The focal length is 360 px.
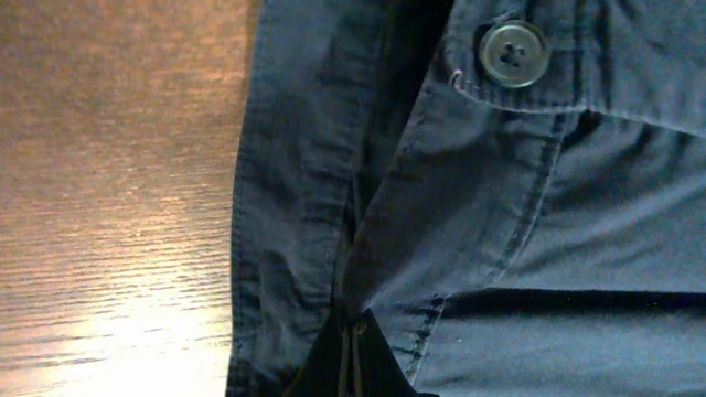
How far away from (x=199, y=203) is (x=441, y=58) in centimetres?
10.2

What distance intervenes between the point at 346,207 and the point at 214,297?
66mm

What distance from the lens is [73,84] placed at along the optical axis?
11.7 centimetres

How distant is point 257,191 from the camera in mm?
131

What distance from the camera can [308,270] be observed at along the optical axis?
0.444ft

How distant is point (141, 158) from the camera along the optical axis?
126 mm

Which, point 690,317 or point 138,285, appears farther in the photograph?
point 690,317

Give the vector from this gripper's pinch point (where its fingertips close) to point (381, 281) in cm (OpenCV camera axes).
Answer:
(1.1, -0.1, 4.6)

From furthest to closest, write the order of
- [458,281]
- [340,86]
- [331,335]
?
[458,281], [340,86], [331,335]

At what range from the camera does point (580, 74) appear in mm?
131

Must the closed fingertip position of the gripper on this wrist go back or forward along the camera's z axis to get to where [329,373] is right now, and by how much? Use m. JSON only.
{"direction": "back", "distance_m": 0.033}

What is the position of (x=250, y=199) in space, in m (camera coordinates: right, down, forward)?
(-0.038, 0.000, 0.132)

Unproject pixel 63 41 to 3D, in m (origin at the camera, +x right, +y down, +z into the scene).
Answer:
(-0.093, -0.051, 0.113)

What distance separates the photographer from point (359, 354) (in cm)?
6.8

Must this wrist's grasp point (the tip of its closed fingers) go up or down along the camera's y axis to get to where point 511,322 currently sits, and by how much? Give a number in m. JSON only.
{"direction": "down", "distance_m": 0.020}

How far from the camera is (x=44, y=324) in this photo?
0.14 meters

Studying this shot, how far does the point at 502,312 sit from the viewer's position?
0.15 metres

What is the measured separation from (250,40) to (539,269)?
0.14 m

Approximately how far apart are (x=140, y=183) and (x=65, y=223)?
0.107 ft

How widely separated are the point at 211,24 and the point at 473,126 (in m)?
0.10

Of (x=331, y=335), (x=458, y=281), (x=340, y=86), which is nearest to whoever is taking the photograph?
(x=331, y=335)

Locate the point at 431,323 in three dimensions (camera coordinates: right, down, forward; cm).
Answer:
(3.3, 5.3, 15.4)

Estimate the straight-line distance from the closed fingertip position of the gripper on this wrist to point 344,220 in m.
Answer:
0.05

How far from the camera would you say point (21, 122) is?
0.12 metres

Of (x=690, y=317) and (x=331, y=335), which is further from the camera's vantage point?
(x=690, y=317)

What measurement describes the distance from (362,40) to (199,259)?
0.10 meters

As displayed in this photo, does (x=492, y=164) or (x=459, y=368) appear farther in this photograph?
(x=459, y=368)
